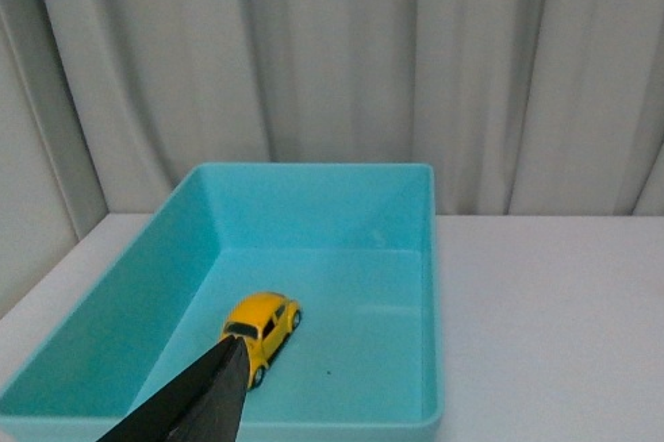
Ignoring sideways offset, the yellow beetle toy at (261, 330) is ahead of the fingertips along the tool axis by 23 cm.
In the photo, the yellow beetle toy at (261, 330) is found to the left of the gripper.
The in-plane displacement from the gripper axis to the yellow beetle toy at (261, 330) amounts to 12 cm left and 20 cm down.
